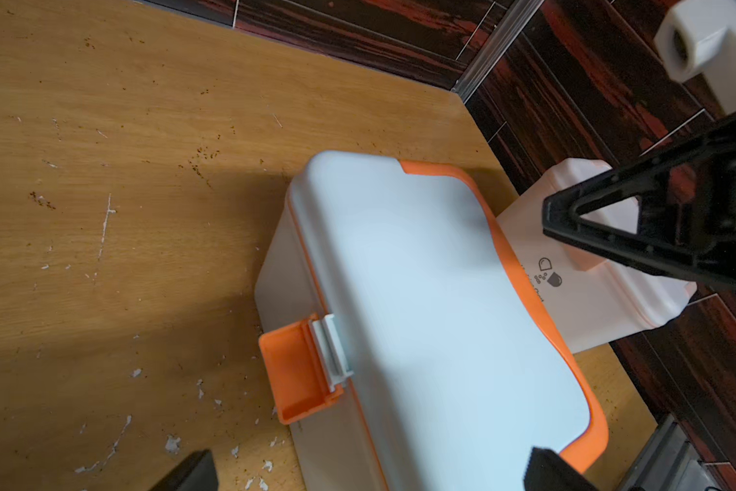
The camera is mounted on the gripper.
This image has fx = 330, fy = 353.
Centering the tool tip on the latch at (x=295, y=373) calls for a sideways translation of 1.2 in to the left.
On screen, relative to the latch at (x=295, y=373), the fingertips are lower.
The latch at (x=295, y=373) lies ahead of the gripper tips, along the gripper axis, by 2.0 in.
